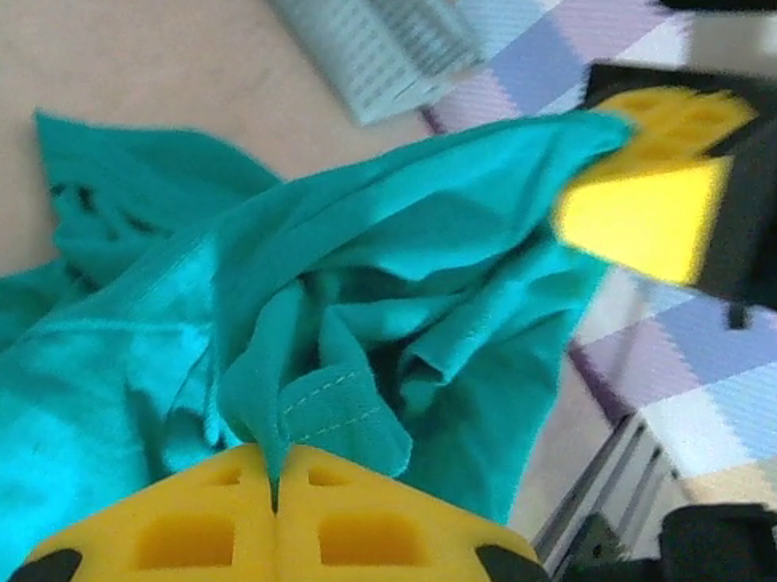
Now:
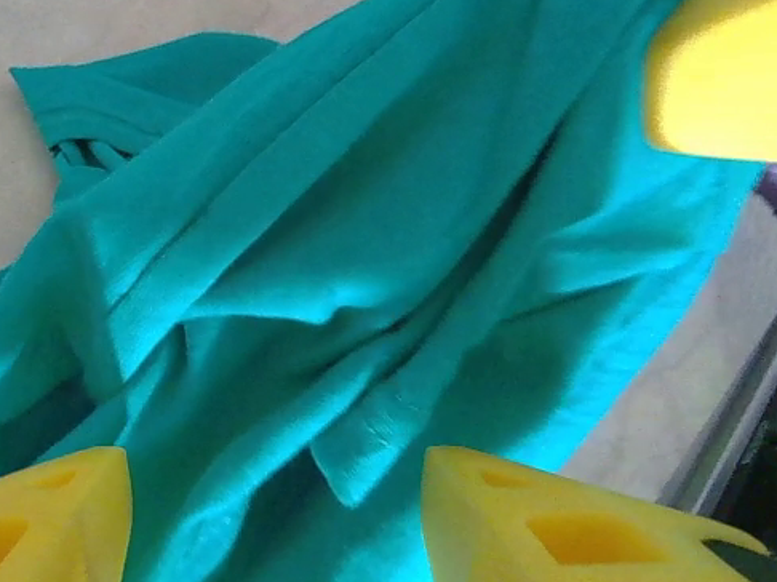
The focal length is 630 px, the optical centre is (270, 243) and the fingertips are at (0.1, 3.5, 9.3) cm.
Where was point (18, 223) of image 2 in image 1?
[9, 242]
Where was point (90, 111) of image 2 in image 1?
[96, 165]
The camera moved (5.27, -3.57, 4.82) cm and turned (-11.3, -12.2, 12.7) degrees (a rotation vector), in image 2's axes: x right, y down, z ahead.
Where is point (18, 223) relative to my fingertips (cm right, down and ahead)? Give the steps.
Same point in image 1: (9, 242)
Lens distortion: small
Corrected for the turn = (9, 242) rotated by (11.3, 12.2, -12.7) degrees = (145, 161)
Parallax in x = 145 - 18 = 127 px
Pixels from centre = 145 - 270 = -125 px
Depth = (focal length * move right - pixels from centre * move ahead) / parallax = (630 * 5.27 - (-125) * 4.82) / 127 = (3320.1 - (-602.5)) / 127 = 3922.6 / 127 = 30.9 cm
Right of the camera = (x - centre x) * depth / focal length = (18 - 270) * 30.9 / 630 = -12.4 cm
Down from the camera = (y - centre y) * depth / focal length = (223 - 243) * 30.9 / 630 = -1.0 cm
Offset = (right, down, depth) - fingertips = (-12.4, -1.0, 30.9) - (0.1, 3.5, 9.3) = (-12.5, -4.5, 21.6) cm
Between the fingers? no
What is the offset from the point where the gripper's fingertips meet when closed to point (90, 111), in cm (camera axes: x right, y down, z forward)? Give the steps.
Same point in image 1: (96, 165)
Lens distortion: small
Corrected for the turn = (96, 165) rotated by (11.3, 12.2, -12.7) degrees = (203, 66)
Parallax in x = 203 - 90 = 113 px
Pixels from centre = 203 - 270 = -67 px
Depth = (focal length * move right - pixels from centre * move ahead) / parallax = (630 * 5.27 - (-67) * 4.82) / 113 = (3320.1 - (-322.94)) / 113 = 3643.04 / 113 = 32.2 cm
Right of the camera = (x - centre x) * depth / focal length = (90 - 270) * 32.2 / 630 = -9.2 cm
Down from the camera = (y - centre y) * depth / focal length = (111 - 243) * 32.2 / 630 = -6.7 cm
Offset = (right, down, depth) - fingertips = (-9.2, -6.7, 32.2) - (0.1, 3.5, 9.3) = (-9.3, -10.2, 22.9) cm
Between the fingers? no
